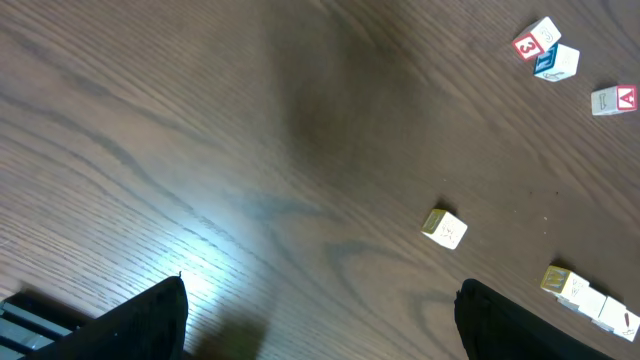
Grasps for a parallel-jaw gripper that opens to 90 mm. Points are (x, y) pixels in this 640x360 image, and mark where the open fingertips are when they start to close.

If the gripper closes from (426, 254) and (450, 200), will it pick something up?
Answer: Yes

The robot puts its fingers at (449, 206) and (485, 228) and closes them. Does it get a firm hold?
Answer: No

